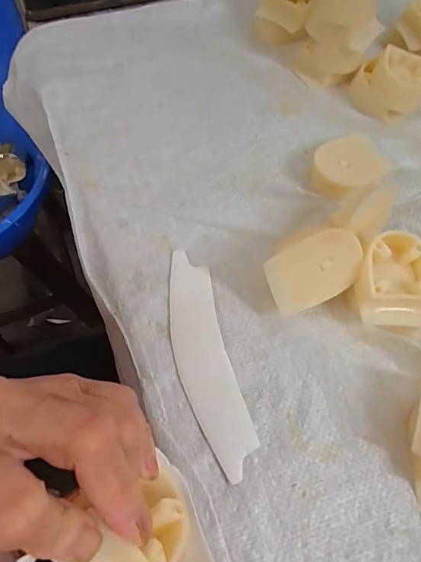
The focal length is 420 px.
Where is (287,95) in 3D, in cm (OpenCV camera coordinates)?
(7.3, -17.8, 40.4)

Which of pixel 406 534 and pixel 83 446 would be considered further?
pixel 406 534

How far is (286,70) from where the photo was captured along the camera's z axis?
425 mm

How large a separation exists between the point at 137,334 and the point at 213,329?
0.177ft

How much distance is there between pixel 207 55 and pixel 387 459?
1.273ft

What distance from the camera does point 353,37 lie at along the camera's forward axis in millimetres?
360

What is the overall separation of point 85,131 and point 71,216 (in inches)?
3.32

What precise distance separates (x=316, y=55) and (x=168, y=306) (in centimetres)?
28.1

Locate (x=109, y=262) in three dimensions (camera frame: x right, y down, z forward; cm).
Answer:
(-7.9, -1.4, 32.4)

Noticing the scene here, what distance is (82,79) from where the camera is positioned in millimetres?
392

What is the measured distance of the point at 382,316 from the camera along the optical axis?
286 mm

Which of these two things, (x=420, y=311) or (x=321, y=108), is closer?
(x=420, y=311)

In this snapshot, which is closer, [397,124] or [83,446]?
[83,446]

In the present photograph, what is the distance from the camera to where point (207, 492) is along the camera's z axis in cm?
25.8

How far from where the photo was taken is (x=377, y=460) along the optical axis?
26.9cm

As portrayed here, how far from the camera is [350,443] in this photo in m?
0.27

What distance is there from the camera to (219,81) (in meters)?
0.41

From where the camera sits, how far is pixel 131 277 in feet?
1.02

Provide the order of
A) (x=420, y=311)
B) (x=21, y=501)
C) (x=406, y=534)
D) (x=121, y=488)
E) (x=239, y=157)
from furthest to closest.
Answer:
1. (x=239, y=157)
2. (x=420, y=311)
3. (x=406, y=534)
4. (x=121, y=488)
5. (x=21, y=501)

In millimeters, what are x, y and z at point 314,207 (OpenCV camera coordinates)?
(81, -58, 336)

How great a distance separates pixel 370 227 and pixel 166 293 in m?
0.15

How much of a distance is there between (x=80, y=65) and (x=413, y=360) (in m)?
0.39

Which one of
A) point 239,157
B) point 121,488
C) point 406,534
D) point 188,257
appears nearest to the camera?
point 121,488
